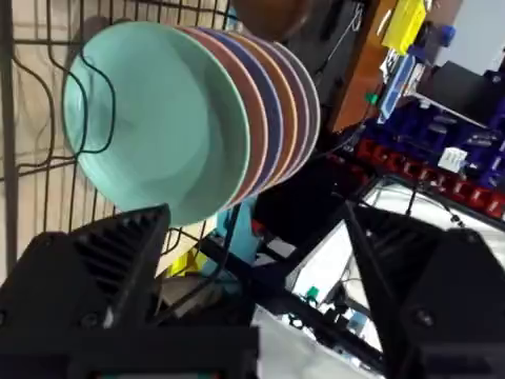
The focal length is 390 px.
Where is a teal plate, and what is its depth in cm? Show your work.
Position in the image: (172, 161)
Opposite edges: (109, 27), (204, 218)
Size in pixels = sqrt((204 - 109)**2 + (218 - 27)**2) = 213 px
True size ~ 16.9 cm
Distance = focal length * true size / size in pixels = 390 * 16.9 / 213 = 30.9 cm
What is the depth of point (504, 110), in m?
3.92
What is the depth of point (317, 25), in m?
2.44
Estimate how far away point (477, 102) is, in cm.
242.3
